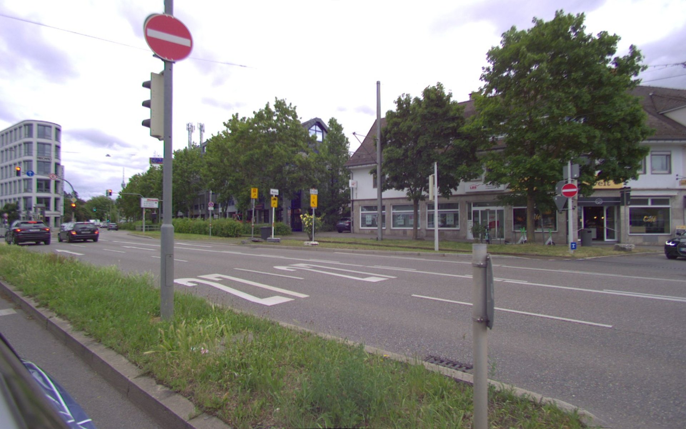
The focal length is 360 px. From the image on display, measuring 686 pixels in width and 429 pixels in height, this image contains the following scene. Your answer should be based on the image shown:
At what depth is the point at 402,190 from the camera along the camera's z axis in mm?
26496

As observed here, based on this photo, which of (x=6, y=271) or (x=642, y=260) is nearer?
(x=6, y=271)

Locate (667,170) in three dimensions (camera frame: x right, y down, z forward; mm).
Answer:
(21914, -2746, 23681)

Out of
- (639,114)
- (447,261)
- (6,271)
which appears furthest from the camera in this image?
(639,114)

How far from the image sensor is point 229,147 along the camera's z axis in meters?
36.7

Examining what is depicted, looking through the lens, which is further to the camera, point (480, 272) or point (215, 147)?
point (215, 147)

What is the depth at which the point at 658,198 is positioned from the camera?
2352 cm

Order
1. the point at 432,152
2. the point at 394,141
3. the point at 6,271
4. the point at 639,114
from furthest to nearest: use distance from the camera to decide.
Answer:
1. the point at 394,141
2. the point at 432,152
3. the point at 639,114
4. the point at 6,271

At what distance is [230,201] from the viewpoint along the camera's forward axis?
52.6 metres

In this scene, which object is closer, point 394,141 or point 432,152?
point 432,152

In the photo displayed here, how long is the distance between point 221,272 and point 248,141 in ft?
97.4

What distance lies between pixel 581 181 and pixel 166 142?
18.1 m

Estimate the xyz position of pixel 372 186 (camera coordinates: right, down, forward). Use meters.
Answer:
(3.18, -2.37, 32.74)

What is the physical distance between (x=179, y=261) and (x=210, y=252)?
185 inches

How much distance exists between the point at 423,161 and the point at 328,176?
2236 cm

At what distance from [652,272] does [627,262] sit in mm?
2797

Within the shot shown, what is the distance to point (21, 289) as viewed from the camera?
689cm

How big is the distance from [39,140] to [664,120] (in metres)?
91.8

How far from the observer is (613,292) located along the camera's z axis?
721cm

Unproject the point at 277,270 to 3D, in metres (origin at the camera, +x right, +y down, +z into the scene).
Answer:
(-1.76, 1.64, 10.47)

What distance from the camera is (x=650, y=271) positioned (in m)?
10.8

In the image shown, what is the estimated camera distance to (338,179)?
132ft

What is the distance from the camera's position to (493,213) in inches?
1138
